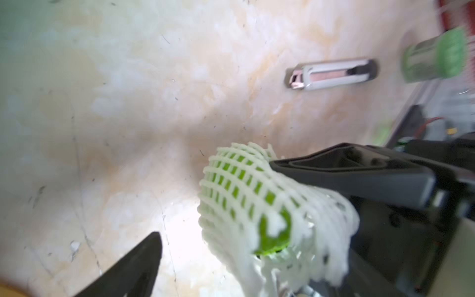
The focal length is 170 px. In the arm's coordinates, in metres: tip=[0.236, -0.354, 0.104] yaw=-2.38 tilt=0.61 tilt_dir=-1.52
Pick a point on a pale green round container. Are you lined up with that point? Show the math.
Pale green round container: pixel (436, 58)
Spot straight below the gripper: (205, 196)
Gap right in the image: about 0.347 m
Gap up in the image: about 0.175 m
Image right, in the arm's axes = (cos(yaw), sin(yaw)) = (cos(-2.38), sin(-2.38)) = (-0.724, -0.690)
Image up, in the arm's axes = (-sin(yaw), cos(yaw)) = (0.690, -0.724)
Move = gap right * image right + gap up * image up = 0.347 * (-0.724, -0.690) + 0.175 * (0.690, -0.724) = (-0.130, -0.366) m
Goal = tip + move = (0.236, -0.354) + (-0.130, -0.366) = (0.106, -0.720) m
Distance to move = sqrt((-0.130)^2 + (-0.366)^2) = 0.388 m
Lined up (within 0.02 m)? 0.388 >= 0.02, so no
